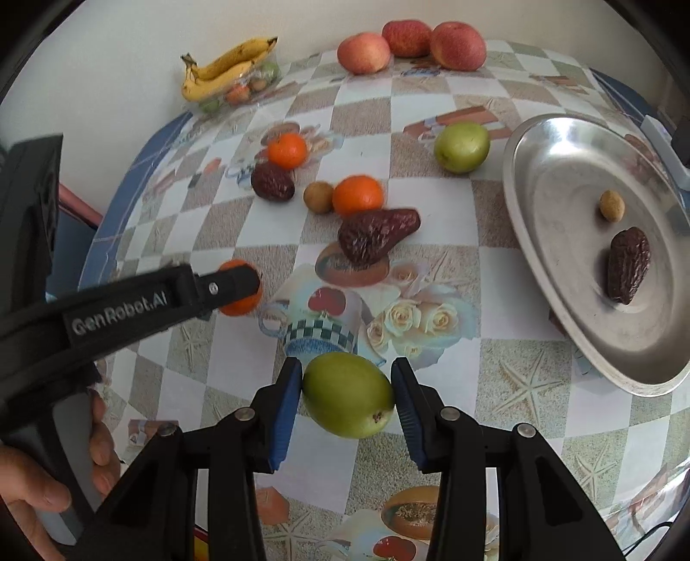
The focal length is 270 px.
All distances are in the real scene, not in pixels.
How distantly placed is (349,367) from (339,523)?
4.62 inches

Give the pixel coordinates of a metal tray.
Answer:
(560, 181)

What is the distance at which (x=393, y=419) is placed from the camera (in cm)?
14.1

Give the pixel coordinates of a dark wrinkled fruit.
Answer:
[627, 266]

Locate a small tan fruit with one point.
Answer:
(611, 206)

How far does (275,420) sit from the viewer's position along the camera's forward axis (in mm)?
73

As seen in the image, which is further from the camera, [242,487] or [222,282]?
[222,282]

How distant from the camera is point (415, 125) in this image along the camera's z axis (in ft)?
0.666

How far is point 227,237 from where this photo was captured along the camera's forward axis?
22.9cm

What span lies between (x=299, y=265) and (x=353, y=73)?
29.5 cm

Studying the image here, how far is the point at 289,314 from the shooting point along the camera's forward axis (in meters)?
0.182

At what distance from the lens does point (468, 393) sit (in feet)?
0.436

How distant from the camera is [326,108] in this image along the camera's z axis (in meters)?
0.247

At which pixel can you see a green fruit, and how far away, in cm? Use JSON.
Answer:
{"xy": [347, 395], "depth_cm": 9.6}

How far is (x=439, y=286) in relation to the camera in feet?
0.517

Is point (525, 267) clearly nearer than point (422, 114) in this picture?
Yes

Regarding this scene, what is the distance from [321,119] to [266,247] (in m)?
0.165

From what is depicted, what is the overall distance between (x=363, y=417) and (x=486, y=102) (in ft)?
0.950

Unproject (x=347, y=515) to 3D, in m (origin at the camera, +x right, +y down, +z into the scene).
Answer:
(0.002, 0.137, 0.124)

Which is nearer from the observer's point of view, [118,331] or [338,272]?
[118,331]

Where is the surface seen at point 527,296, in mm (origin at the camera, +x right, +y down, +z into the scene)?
(115, 0, 137)
